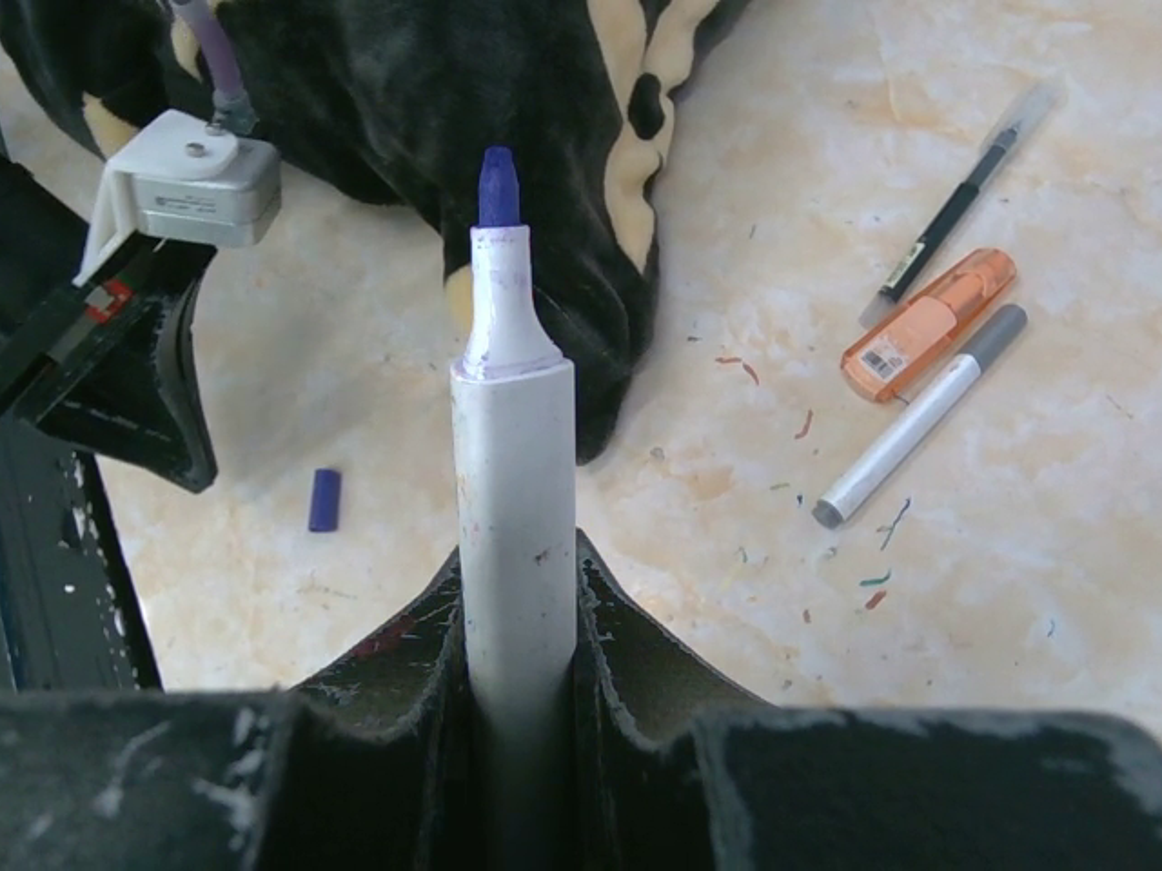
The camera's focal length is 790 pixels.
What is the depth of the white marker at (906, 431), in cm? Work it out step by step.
True span: about 12.4 cm
Edges: (821, 523), (1022, 308)
Span in pixels = sqrt((1022 - 821)^2 + (523 - 308)^2) = 294 px
Depth = focal length * true span / span in pixels = 790 * 12.4 / 294 = 33.3 cm
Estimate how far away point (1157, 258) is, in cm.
32.7
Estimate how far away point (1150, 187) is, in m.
0.336
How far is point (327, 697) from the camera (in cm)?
7.4
